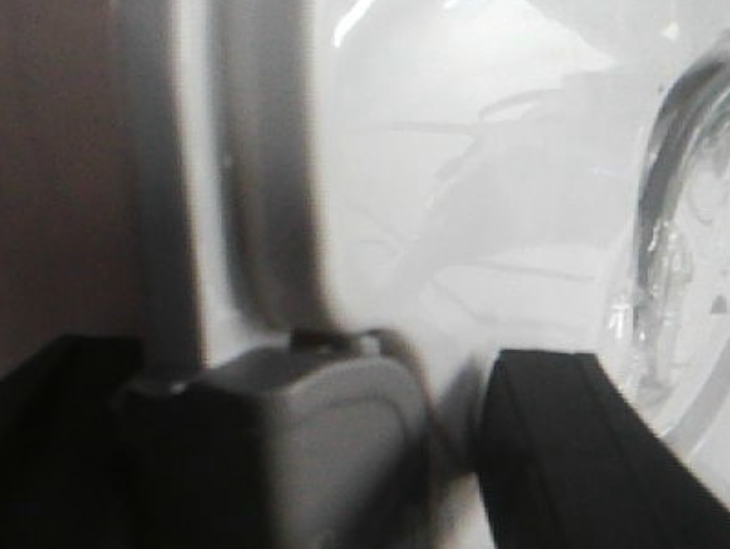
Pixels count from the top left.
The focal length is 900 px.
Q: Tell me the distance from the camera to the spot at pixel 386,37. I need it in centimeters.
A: It's about 10 cm away.
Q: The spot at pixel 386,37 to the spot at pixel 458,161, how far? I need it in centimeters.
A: Somewhere around 2 cm.
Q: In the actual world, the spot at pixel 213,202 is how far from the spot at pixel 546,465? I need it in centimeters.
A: It's about 4 cm.
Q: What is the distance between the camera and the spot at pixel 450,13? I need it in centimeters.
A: That's 11 cm.
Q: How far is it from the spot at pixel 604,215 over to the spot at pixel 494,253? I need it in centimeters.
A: I get 4 cm.
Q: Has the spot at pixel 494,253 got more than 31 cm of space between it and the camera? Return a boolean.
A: False
